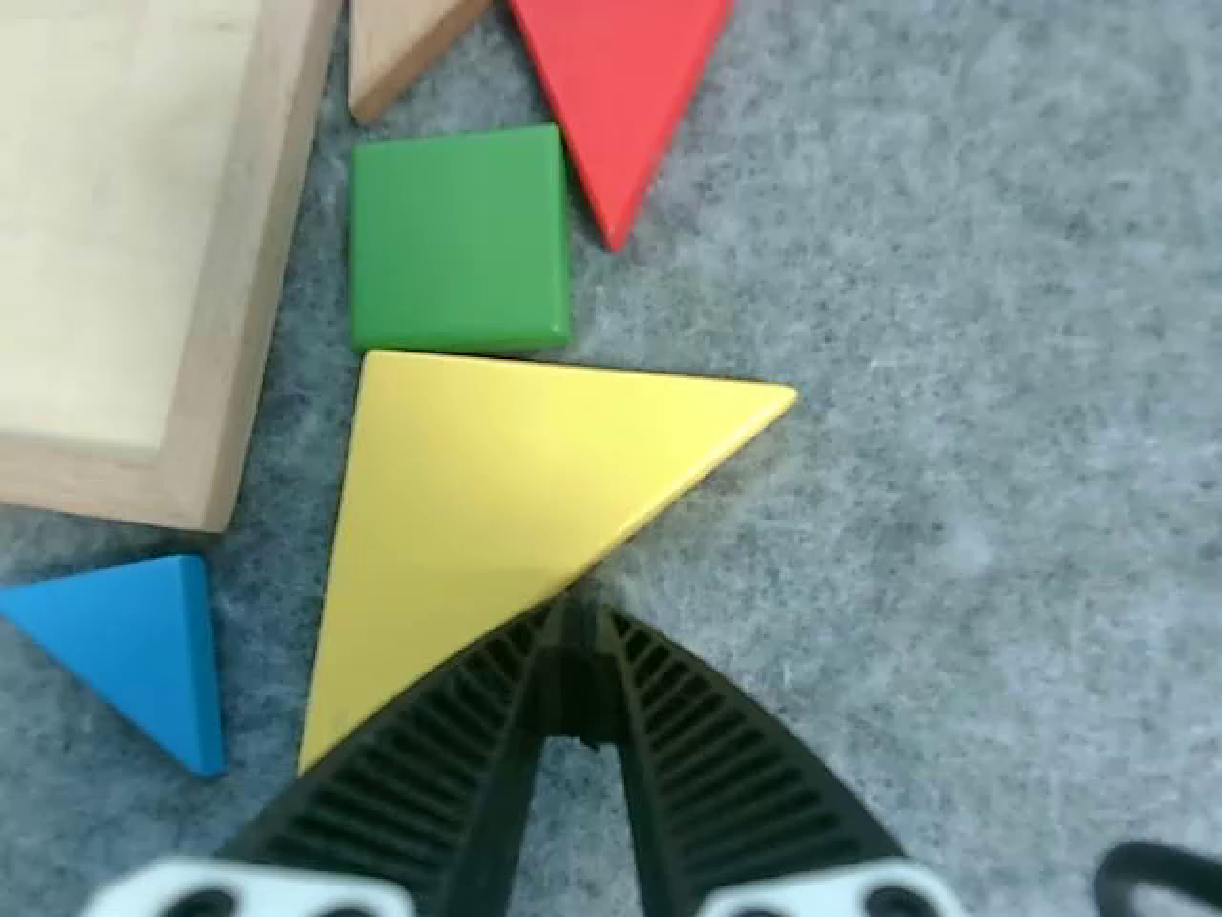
Question: will need to grip the green square near x=461, y=237, how wide is it
Report lengths in mm. Reply in plain English.
Answer: Something like 36 millimeters.

Question: What depth would a depth sensor at the camera report for the green square near x=461, y=237 in mm? Reply in plain English.
Answer: That's 139 millimeters.

Question: What's the depth of the plain wooden triangle near x=396, y=42 in this frame in mm? Reply in plain English.
Answer: Around 146 millimeters.

